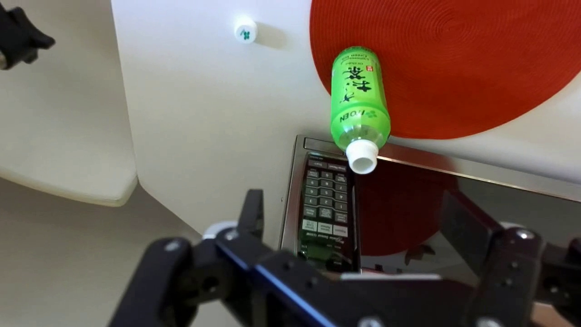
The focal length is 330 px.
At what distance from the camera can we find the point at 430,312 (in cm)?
8.3

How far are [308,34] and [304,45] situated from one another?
1.6 cm

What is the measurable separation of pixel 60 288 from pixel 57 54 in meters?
0.528

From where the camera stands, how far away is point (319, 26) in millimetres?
447

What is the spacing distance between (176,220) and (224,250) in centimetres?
88.8

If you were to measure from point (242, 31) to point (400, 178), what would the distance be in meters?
0.309

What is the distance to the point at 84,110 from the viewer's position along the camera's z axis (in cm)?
71.4

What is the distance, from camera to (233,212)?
0.758 meters

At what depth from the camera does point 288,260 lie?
0.094m

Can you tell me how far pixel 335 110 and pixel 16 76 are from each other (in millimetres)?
683

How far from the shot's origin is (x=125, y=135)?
71.5 cm

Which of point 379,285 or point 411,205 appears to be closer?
point 379,285

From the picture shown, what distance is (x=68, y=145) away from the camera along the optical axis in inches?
27.10

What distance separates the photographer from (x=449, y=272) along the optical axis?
0.401 metres

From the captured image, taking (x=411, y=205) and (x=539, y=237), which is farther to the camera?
(x=411, y=205)

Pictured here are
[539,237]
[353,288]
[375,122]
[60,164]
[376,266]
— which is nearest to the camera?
[353,288]

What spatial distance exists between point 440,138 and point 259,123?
30.2 centimetres

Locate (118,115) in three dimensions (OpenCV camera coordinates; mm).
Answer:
(-371, -105, 718)

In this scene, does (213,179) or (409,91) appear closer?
(409,91)

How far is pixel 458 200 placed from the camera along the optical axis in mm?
145

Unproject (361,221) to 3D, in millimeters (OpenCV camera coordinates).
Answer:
(93, 75, 433)

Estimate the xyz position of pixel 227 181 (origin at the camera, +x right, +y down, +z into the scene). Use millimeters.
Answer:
(-130, 37, 689)

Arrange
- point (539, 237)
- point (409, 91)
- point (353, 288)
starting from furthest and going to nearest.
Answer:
point (409, 91), point (539, 237), point (353, 288)
